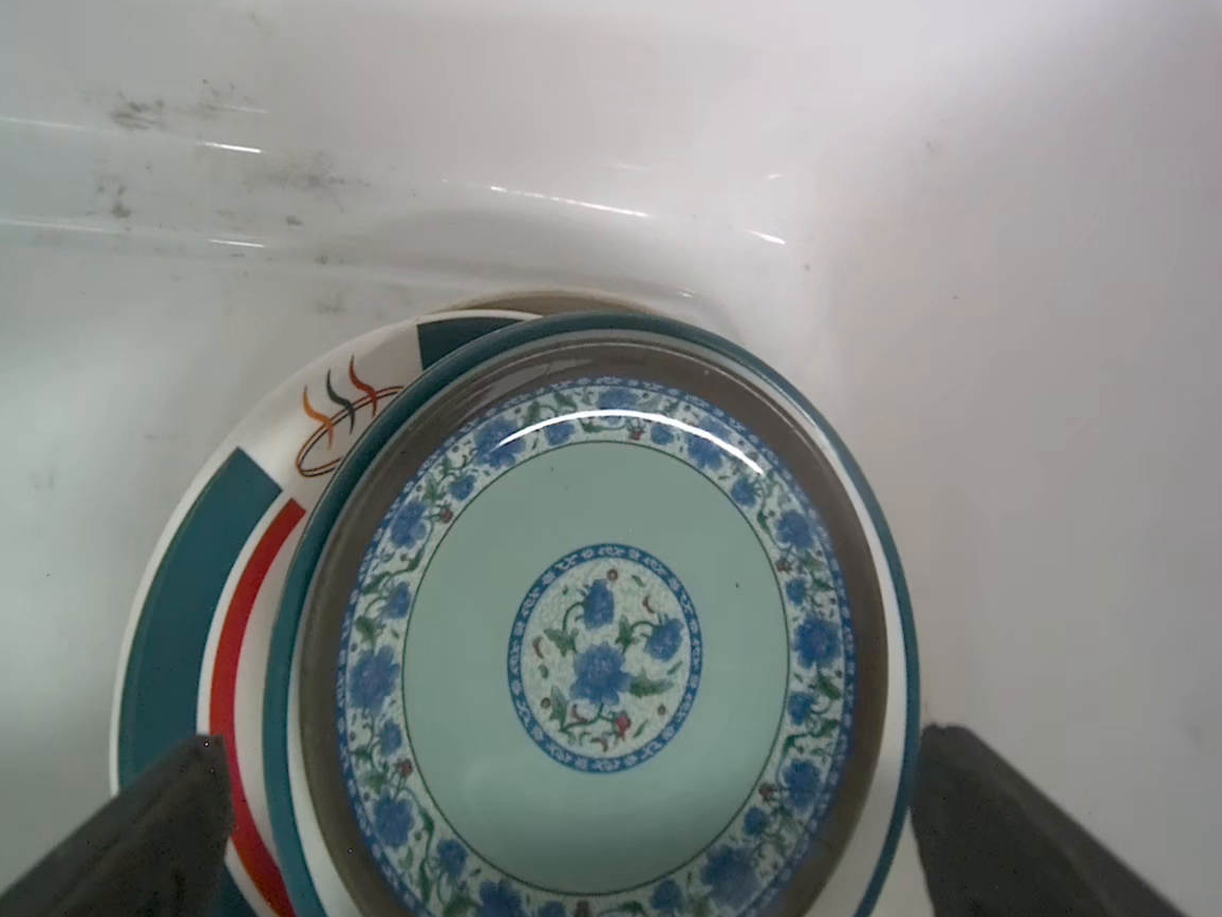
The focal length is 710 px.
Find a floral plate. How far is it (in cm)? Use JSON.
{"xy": [596, 632], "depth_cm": 19.1}
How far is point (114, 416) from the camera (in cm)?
19.4
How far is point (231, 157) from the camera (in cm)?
21.2
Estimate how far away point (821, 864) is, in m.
0.192
